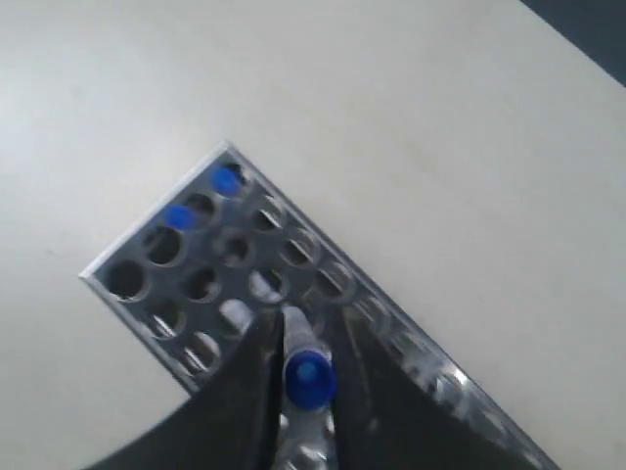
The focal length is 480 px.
**in the picture how much farther away pixel 524,149 is than the held tube near 307,380
a. 0.264 m
b. 0.125 m**
a

**how far apart pixel 200,321 and the held tube near 307,380
a. 0.468 m
b. 0.225 m
c. 0.156 m
d. 0.324 m**
c

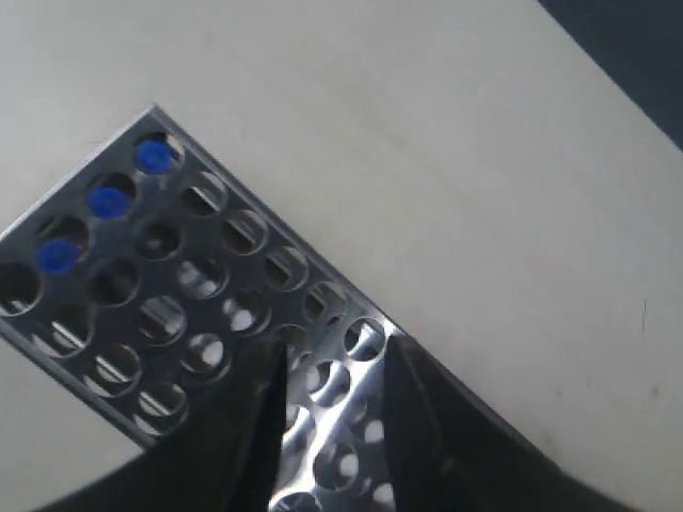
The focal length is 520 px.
**in the picture how much farther away pixel 564,98 is than the rack near 204,236
a. 0.092 m
b. 0.168 m
c. 0.308 m
d. 0.563 m**
b

**how far apart the rack near 204,236 and pixel 282,176
a. 0.104 m
b. 0.389 m
c. 0.202 m**
a

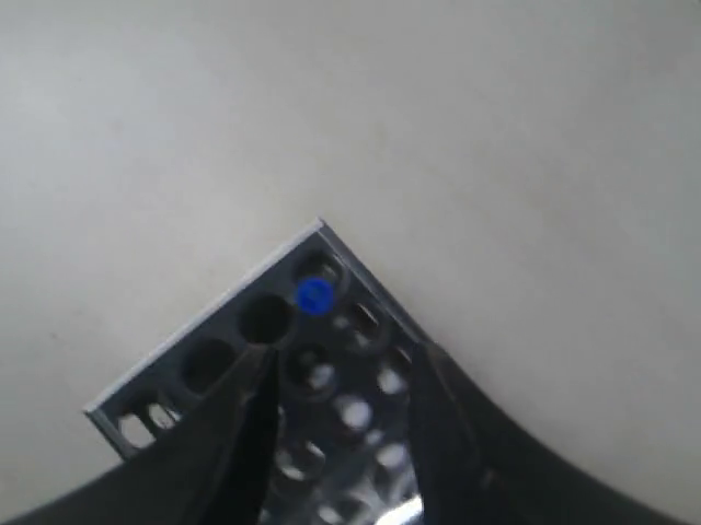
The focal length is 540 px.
**in the picture how much farther away the blue cap near 314,293 is than pixel 148,487
a. 0.338 m
b. 0.185 m
c. 0.101 m**
c

**how far apart pixel 117,158 and pixel 18,305
a. 0.034 m
b. 0.021 m
c. 0.055 m
d. 0.088 m**
d

